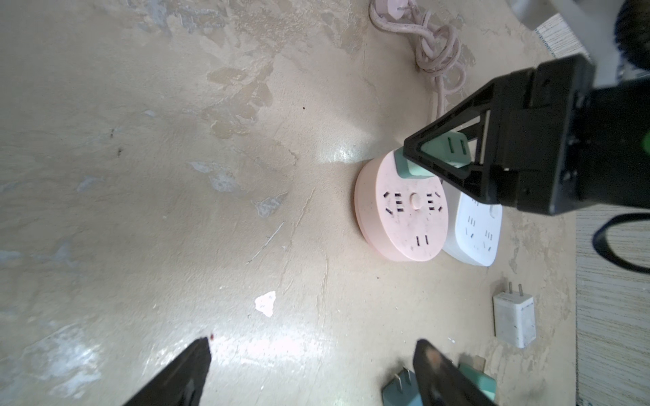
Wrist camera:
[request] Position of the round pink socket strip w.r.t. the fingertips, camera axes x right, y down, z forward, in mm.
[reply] (81, -41, 112)
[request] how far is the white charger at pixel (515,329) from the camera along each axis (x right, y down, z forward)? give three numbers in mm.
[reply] (279, 170, 310)
